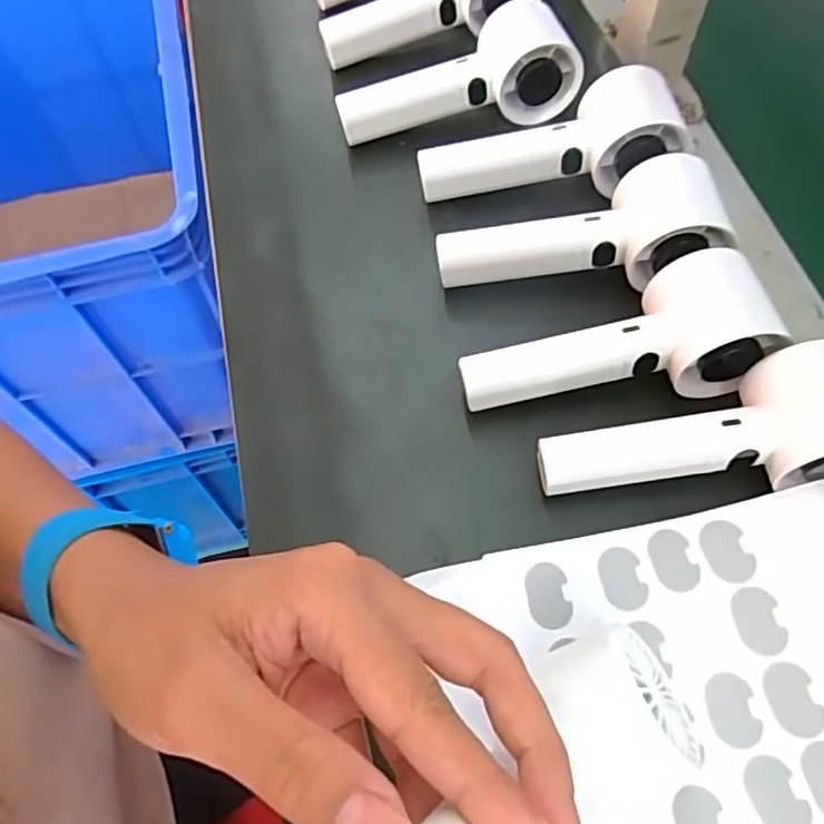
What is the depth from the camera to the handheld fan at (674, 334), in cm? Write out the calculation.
Edge pixels: (473, 411), (760, 282)
Real span across the line of sight ~ 16.3 cm
Span in pixels = sqrt((760 - 473)**2 + (411 - 282)**2) = 315 px
Focal length ~ 660 px
Distance from the camera = focal length * real span / span in pixels = 660 * 16.3 / 315 = 34.2 cm
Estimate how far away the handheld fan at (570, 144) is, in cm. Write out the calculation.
Edge pixels: (425, 200), (674, 97)
Real span across the line of sight ~ 16.4 cm
Span in pixels = sqrt((674 - 425)**2 + (200 - 97)**2) = 269 px
Distance from the camera = focal length * real span / span in pixels = 660 * 16.4 / 269 = 40.2 cm
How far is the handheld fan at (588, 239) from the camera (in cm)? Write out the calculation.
Edge pixels: (444, 288), (718, 190)
Real span across the line of sight ~ 16.4 cm
Span in pixels = sqrt((718 - 444)**2 + (288 - 190)**2) = 291 px
Distance from the camera = focal length * real span / span in pixels = 660 * 16.4 / 291 = 37.2 cm
